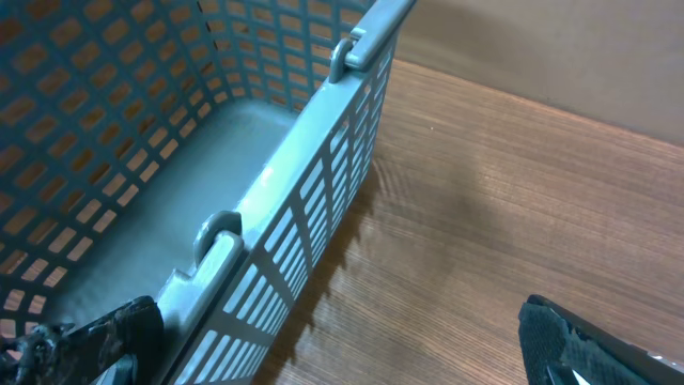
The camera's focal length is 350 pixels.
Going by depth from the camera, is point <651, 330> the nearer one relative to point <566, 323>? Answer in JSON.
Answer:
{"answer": false}
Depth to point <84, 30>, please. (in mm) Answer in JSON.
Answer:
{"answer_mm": 295}
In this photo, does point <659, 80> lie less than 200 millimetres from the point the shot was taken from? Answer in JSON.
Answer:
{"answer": false}
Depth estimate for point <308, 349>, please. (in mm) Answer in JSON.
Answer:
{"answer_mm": 355}
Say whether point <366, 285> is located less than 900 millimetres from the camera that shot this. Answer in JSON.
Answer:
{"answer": true}
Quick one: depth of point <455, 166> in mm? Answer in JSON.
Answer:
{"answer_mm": 453}
